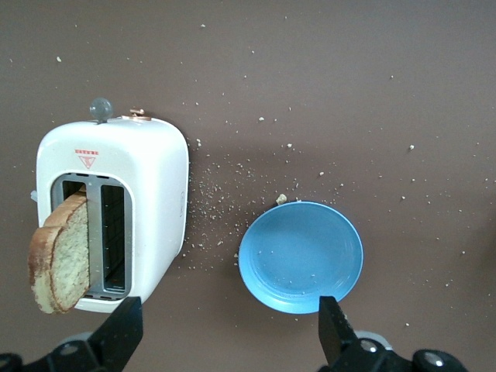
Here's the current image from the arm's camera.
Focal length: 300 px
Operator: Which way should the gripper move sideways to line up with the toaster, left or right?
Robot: Left.
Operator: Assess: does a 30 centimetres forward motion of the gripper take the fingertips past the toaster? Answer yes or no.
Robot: Yes.
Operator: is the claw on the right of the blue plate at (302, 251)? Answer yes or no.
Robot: No.
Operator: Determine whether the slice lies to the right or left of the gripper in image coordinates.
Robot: Left.
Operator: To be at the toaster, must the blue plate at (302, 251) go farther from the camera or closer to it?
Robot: Closer.
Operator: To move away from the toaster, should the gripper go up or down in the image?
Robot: Down.
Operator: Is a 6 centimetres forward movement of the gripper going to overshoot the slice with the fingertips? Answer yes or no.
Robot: No.
